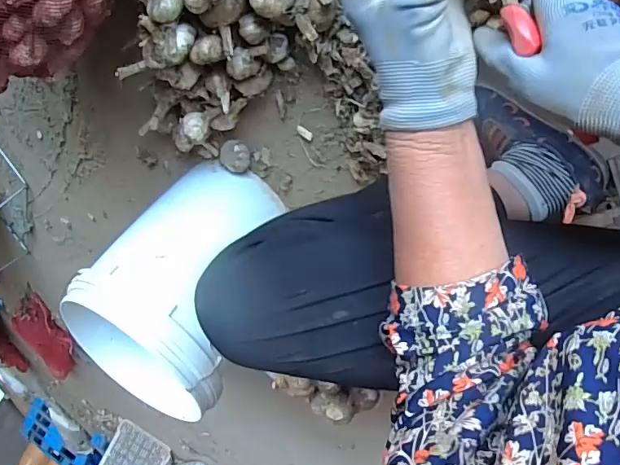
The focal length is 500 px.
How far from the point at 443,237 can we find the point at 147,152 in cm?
85.5

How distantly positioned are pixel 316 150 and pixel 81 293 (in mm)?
433

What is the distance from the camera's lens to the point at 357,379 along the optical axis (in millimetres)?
415

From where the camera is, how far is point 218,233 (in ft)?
2.53

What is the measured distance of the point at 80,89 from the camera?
101.7 centimetres

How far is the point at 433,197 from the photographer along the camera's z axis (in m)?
0.30

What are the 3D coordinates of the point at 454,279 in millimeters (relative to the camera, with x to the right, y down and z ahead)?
(91, 30, 306)

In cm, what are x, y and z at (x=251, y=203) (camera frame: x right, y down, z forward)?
(-9.8, -4.7, 82.1)

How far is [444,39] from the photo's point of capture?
26.4 centimetres

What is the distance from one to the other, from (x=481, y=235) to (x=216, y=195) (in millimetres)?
596

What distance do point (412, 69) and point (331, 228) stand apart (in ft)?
0.61

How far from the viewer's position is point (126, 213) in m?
1.24

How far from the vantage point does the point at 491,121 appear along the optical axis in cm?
55.0

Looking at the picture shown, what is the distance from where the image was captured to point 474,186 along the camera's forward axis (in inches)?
12.04

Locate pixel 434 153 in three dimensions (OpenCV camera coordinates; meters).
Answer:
(0.073, -0.048, 0.295)

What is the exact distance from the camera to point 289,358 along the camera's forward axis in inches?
16.80
